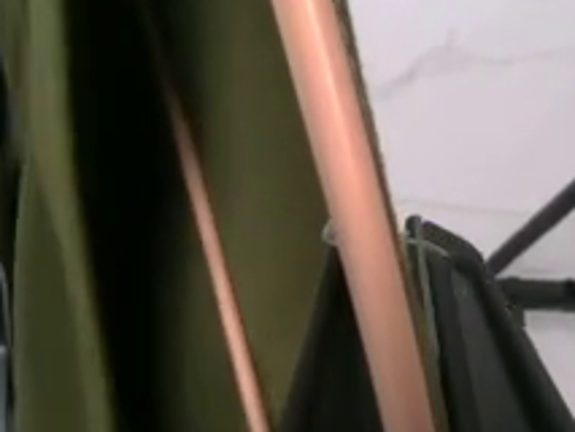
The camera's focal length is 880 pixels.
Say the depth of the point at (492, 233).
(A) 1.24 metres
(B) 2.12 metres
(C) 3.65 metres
A
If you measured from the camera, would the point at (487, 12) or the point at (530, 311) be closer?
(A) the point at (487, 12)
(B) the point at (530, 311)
B
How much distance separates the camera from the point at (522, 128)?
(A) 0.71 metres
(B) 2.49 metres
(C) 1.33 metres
C
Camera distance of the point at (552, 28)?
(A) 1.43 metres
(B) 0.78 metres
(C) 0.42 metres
A
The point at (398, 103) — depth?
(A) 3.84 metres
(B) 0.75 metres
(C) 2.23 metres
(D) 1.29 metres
D
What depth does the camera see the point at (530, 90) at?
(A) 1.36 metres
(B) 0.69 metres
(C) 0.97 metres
A
